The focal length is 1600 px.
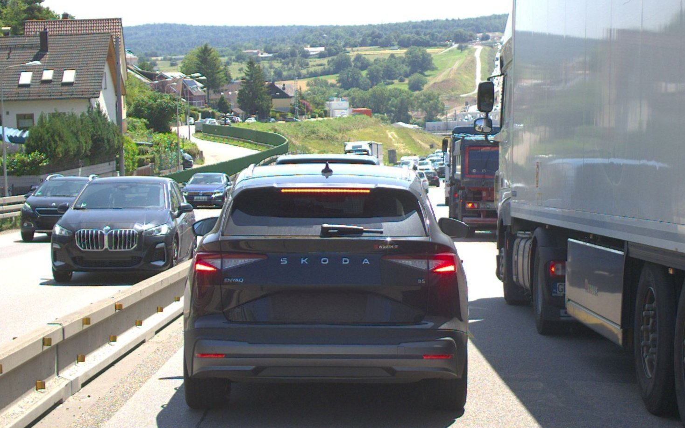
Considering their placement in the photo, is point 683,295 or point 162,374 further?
point 162,374

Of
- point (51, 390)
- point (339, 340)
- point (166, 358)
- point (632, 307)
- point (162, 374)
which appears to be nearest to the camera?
point (339, 340)

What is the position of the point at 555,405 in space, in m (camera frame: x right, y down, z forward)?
(1.45, 1.29, 10.89)

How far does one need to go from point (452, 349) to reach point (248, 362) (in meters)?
1.19

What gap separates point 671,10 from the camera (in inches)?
379

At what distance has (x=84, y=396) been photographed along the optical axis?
11.1 metres

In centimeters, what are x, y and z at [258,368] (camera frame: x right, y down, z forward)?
(-49, 89, 935)

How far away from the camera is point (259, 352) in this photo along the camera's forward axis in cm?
939

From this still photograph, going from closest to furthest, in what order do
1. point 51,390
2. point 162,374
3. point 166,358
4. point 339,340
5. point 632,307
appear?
point 339,340 → point 51,390 → point 632,307 → point 162,374 → point 166,358

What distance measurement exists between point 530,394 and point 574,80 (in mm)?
3670

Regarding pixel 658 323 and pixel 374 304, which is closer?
pixel 374 304

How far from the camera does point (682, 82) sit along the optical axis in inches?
364

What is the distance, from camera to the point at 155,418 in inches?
403

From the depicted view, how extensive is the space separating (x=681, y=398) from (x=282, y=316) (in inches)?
95.8

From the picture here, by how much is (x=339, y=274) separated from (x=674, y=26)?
248 cm

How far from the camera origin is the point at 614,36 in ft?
38.9

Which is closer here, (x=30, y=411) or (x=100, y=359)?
(x=30, y=411)

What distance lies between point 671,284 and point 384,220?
6.20 ft

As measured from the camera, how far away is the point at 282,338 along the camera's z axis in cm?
935

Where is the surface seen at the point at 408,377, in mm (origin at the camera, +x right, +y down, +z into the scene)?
(382, 944, 9307)

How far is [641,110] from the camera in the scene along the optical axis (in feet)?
34.9

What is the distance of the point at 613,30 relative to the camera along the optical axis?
11.8 metres

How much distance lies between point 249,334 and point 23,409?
1410 millimetres
